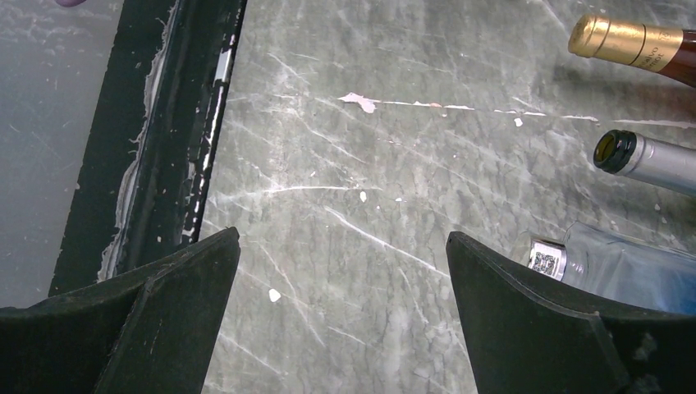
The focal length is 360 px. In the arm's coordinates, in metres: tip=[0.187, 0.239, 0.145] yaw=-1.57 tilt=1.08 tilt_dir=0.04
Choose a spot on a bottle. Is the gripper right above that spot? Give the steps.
Bottle: pixel (656, 162)
Going straight down, the gripper lands at: (362, 254)
Gap right in the image ≈ 0.188 m
Gap up in the image ≈ 0.053 m
Image right, in the arm's axes = (cos(yaw), sin(yaw)) = (cos(-1.57), sin(-1.57)) = (0.001, -1.000)
Image up, in the arm's axes = (-sin(yaw), cos(yaw)) = (1.000, 0.001)
Move = gap right × image right + gap up × image up = 0.188 × (0.001, -1.000) + 0.053 × (1.000, 0.001) = (0.053, -0.188) m
New position = tip + move = (0.187, 0.239) + (0.053, -0.188) = (0.240, 0.051) m
Length of the move = √(0.053² + (-0.188)²) = 0.195 m
Lined up (within 0.02 m)? 0.195 ≥ 0.02, so no
